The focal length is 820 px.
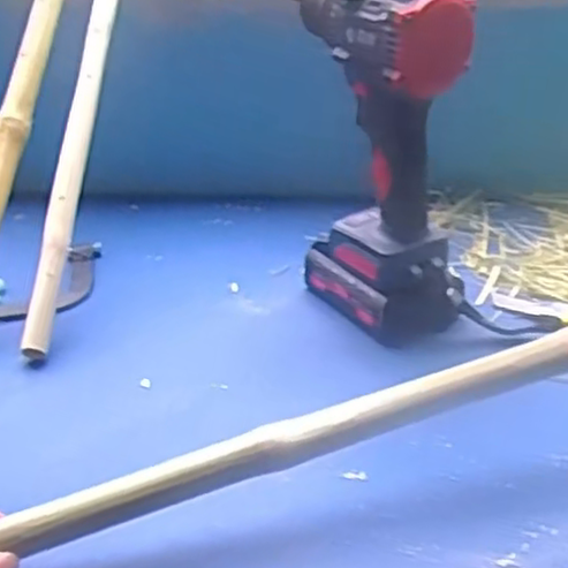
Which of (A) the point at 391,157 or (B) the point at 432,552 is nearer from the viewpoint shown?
(B) the point at 432,552

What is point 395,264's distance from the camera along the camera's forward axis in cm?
58.3

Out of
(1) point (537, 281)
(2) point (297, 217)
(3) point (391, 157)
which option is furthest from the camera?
(2) point (297, 217)

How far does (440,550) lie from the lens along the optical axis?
0.415 meters

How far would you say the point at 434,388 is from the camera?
43.9 centimetres

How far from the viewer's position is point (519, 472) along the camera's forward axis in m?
0.464

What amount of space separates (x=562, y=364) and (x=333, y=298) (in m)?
0.228

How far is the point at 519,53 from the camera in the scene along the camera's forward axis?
760mm

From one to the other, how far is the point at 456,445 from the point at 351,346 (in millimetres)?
138

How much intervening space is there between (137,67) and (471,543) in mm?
558

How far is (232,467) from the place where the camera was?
41.5 centimetres

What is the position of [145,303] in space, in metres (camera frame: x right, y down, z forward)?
(-0.109, 0.017, 0.647)

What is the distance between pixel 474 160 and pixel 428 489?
413 millimetres

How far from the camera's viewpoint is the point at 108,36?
75.4 cm

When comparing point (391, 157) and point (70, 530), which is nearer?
point (70, 530)

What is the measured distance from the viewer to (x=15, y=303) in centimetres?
67.6

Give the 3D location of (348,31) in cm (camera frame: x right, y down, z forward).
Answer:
(4.0, -15.7, 55.4)

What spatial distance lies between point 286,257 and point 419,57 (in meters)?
0.239

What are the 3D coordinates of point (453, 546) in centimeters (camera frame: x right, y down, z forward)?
(8.9, 13.8, 41.6)

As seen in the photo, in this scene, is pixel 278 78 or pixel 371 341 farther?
pixel 278 78

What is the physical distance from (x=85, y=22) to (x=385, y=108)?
1.051 ft

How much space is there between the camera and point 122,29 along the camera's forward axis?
2.554ft

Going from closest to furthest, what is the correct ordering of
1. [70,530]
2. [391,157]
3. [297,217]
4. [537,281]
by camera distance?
1. [70,530]
2. [391,157]
3. [537,281]
4. [297,217]
